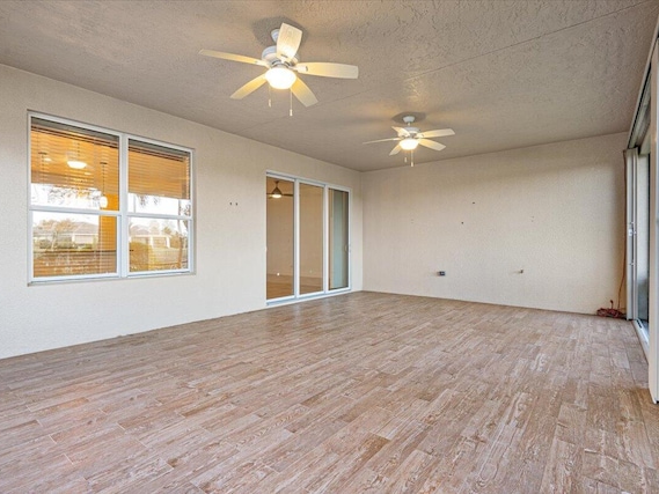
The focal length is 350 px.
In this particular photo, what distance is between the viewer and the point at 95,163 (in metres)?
4.22

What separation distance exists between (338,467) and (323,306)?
4.56 meters

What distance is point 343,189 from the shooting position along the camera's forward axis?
786 cm

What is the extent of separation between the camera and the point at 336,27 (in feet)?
8.92

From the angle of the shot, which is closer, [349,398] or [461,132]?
[349,398]

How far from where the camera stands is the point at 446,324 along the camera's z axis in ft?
16.0

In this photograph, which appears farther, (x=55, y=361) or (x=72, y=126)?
(x=72, y=126)

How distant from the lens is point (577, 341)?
4025mm

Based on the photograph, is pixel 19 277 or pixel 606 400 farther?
pixel 19 277

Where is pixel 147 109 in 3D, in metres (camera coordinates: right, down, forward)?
(-2.32, -1.77, 4.55)

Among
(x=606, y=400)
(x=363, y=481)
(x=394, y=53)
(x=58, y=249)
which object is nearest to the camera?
(x=363, y=481)

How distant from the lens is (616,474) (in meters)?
1.73

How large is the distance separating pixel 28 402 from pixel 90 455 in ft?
3.56

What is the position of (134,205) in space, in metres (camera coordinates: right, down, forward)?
(-2.50, -0.54, 4.57)

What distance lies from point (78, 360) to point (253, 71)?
10.8ft

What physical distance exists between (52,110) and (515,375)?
528cm

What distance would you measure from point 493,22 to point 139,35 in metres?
2.82

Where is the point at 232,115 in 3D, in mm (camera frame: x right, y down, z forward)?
(-1285, -1750, 4685)

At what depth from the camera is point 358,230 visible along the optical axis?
8303mm

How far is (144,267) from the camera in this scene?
4668mm

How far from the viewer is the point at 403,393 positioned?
8.75 ft

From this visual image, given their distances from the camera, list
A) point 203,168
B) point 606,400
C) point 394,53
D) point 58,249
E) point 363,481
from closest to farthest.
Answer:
1. point 363,481
2. point 606,400
3. point 394,53
4. point 58,249
5. point 203,168

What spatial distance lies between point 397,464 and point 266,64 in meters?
2.88
